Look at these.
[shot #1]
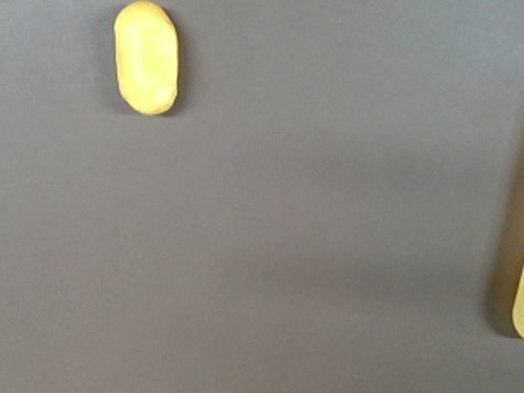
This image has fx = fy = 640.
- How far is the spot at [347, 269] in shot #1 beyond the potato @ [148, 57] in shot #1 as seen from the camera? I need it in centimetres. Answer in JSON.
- {"result_cm": 10.5}
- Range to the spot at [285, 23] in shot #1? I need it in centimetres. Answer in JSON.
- {"result_cm": 58.5}
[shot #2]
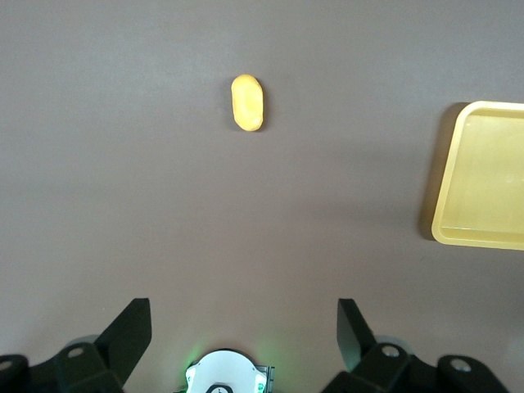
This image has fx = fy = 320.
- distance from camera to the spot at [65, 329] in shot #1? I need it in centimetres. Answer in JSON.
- {"result_cm": 62.4}
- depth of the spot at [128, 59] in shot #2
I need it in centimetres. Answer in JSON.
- {"result_cm": 56.7}
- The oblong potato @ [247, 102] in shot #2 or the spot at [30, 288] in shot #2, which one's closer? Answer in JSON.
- {"result": "oblong potato @ [247, 102] in shot #2"}
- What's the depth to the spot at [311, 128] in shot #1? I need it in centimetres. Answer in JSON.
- {"result_cm": 60.4}
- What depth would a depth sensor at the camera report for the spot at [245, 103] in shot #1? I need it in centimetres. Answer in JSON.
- {"result_cm": 59.5}
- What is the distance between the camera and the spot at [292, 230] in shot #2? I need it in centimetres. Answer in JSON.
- {"result_cm": 63.7}
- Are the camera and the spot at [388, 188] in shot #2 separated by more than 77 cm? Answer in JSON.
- {"result": false}
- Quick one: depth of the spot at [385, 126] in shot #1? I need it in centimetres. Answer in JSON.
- {"result_cm": 60.9}
